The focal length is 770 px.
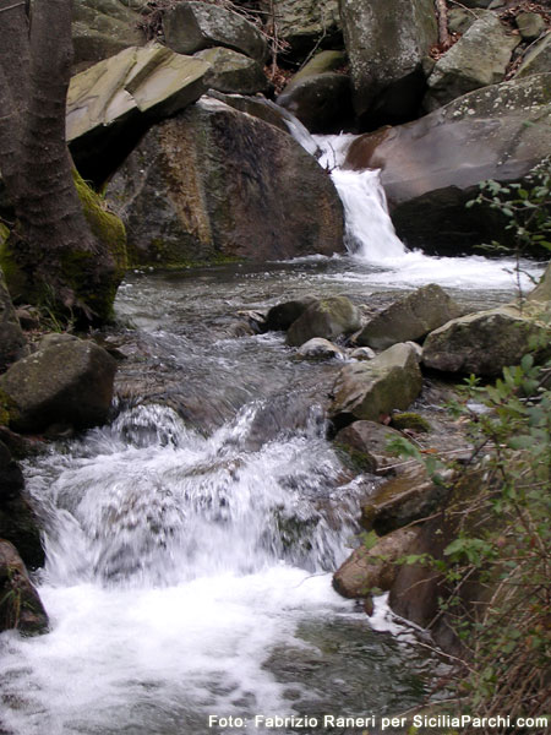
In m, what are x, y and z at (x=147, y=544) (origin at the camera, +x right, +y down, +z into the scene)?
(-0.64, 0.88, 3.82)

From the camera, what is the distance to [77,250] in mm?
5984

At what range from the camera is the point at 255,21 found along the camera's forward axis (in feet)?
49.9

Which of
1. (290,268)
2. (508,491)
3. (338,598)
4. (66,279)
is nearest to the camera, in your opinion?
(508,491)

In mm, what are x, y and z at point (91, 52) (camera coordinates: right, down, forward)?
(-3077, -5264, 12836)

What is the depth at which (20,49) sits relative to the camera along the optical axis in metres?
5.85

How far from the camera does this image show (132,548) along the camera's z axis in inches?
150

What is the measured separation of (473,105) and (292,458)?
335 inches

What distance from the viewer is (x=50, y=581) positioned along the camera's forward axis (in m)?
3.58

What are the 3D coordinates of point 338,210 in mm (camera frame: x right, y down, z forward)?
(915, -2283, 11156)

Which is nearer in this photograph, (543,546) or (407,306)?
(543,546)

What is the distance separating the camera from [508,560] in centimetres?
212

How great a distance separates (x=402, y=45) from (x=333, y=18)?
10.2 ft

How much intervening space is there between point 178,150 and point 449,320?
5.19 meters

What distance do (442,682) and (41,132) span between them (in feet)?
15.2

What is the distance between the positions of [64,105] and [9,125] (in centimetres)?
48

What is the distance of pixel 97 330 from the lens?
638 centimetres

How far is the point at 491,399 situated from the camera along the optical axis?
7.31ft

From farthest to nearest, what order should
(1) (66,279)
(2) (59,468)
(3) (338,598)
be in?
(1) (66,279), (2) (59,468), (3) (338,598)

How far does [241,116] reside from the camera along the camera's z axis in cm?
1054

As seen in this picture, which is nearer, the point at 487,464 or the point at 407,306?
the point at 487,464

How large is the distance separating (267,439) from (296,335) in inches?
71.0

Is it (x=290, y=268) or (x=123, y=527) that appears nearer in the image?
(x=123, y=527)
